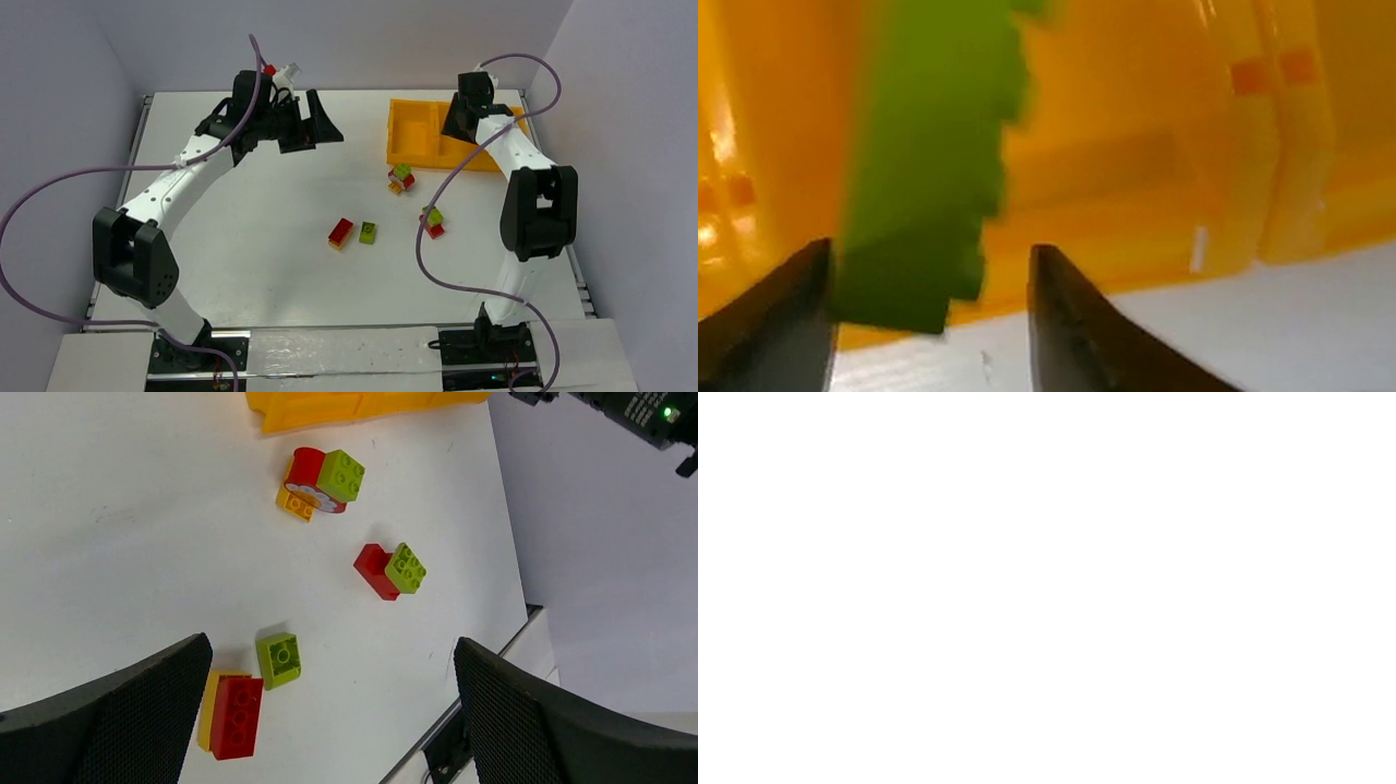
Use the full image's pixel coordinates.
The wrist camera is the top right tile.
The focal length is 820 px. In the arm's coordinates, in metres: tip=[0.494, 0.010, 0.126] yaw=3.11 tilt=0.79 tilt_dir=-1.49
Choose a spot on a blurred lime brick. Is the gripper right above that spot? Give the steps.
Blurred lime brick: at (940, 114)
Going straight down, the gripper lands at: (931, 263)
Error right in the picture ≈ 0.003 m
Error up in the picture ≈ 0.027 m
Picture right, in the arm's axes = (cos(yaw), sin(yaw)) = (cos(3.11), sin(3.11)) = (-1.000, 0.032)
Picture up, in the arm's axes = (-sin(yaw), cos(yaw)) = (-0.032, -1.000)
Move = error right × picture right + error up × picture up = 0.003 × (-1.000, 0.032) + 0.027 × (-0.032, -1.000) = (-0.004, -0.027) m
Target = tip + move = (0.494, 0.010) + (-0.004, -0.027) = (0.490, -0.017) m
Distance to move = √((-0.004)² + (-0.027)²) = 0.027 m
Lined up (within 0.02 m)? 0.027 ≥ 0.02, so no
